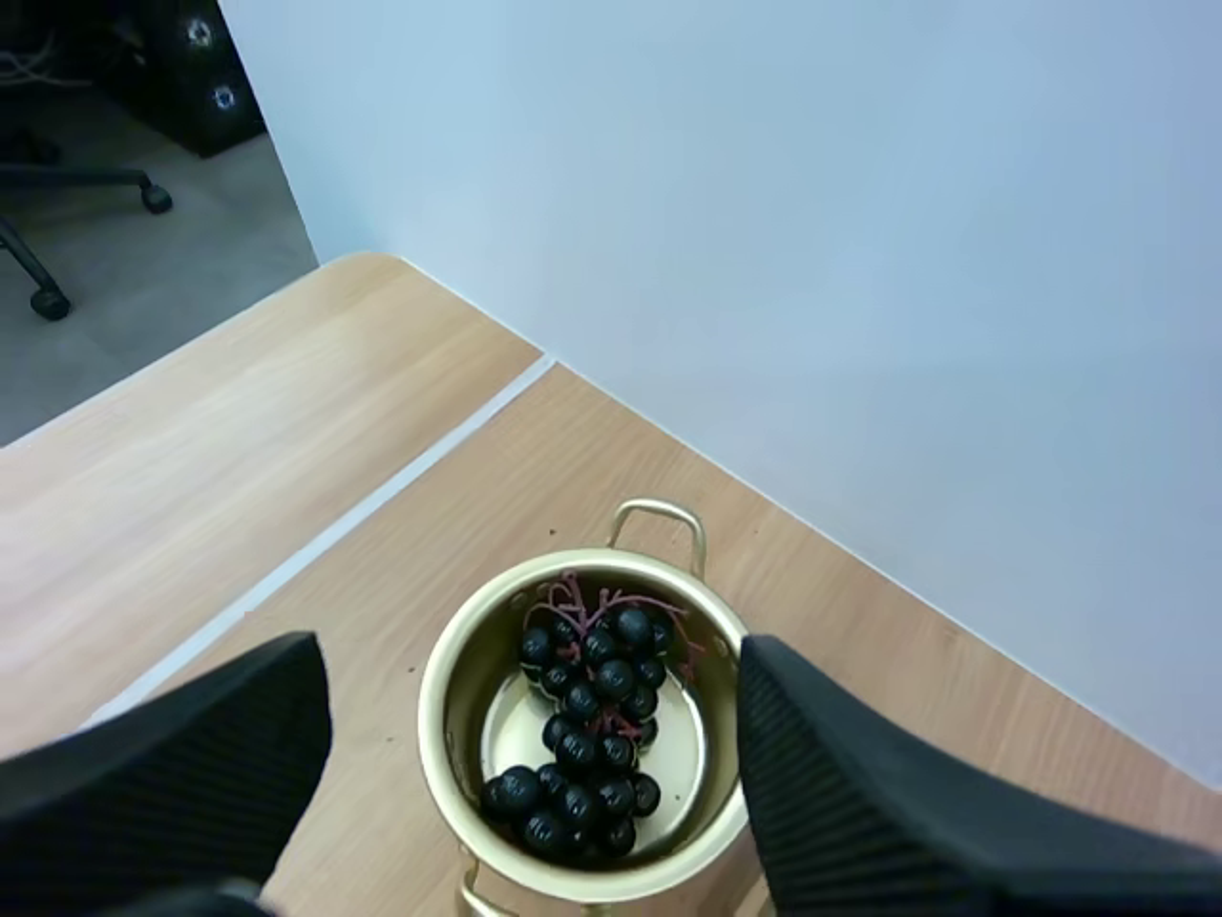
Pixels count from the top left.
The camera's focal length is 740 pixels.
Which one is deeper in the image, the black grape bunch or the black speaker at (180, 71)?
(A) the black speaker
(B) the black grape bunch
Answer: A
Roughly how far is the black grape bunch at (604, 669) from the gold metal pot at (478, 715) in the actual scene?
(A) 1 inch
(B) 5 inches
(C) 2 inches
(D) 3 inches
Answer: D
